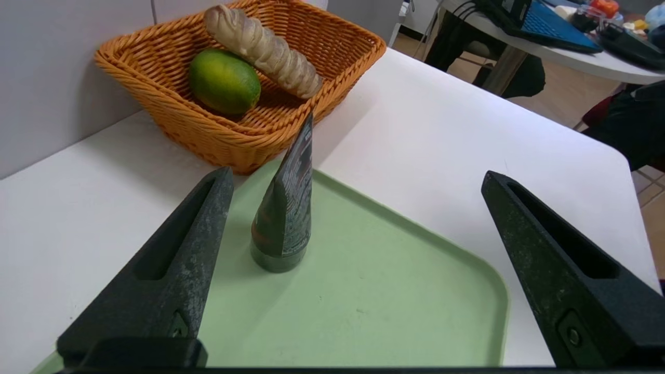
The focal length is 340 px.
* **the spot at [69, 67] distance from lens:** 29 centimetres
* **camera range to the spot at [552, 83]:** 246 centimetres
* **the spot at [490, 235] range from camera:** 36 centimetres
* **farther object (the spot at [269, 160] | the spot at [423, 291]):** The spot at [269, 160]
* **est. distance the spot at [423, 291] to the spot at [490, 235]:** 12 centimetres
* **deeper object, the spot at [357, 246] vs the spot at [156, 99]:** The spot at [357, 246]
